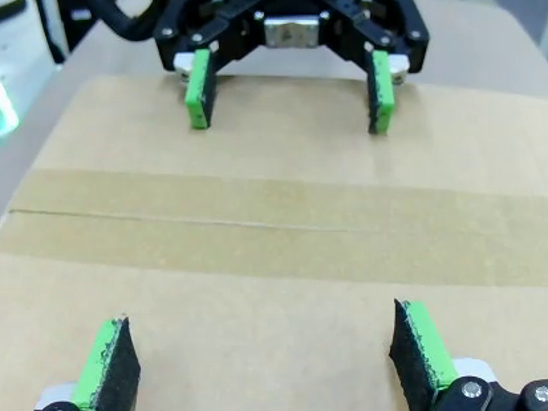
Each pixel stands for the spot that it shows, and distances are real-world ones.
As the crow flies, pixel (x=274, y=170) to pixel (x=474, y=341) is 0.115m.
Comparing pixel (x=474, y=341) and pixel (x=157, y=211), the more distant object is pixel (x=157, y=211).
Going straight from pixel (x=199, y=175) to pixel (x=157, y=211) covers 0.027m.
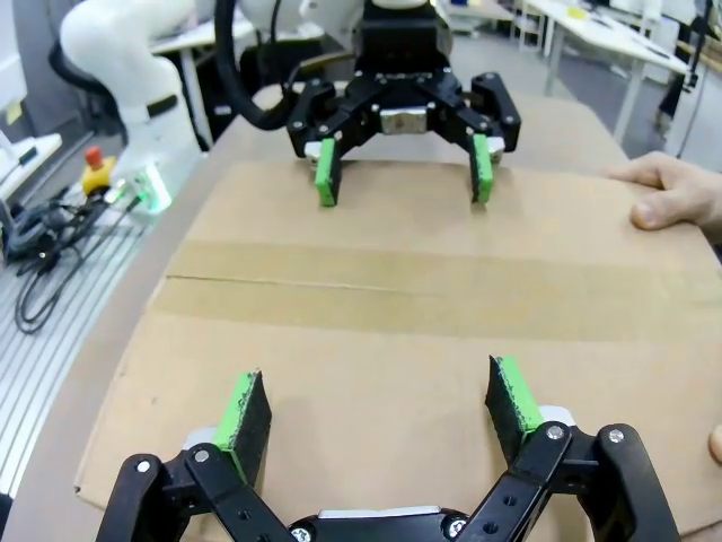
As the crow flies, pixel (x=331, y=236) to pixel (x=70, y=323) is 0.505m.
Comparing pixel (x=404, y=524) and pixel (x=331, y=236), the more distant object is pixel (x=331, y=236).
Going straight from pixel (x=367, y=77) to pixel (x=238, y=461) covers 0.254m.
